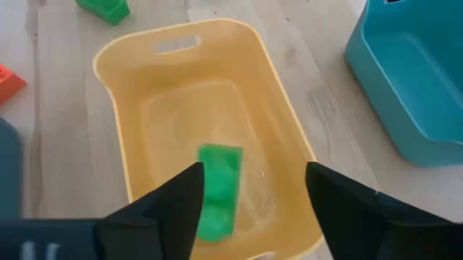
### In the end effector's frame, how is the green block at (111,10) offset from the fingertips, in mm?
158 millimeters left; 94 millimeters up; 219 millimeters forward

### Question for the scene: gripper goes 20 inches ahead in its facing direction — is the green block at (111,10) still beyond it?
no

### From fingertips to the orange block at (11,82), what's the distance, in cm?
28.9 centimeters

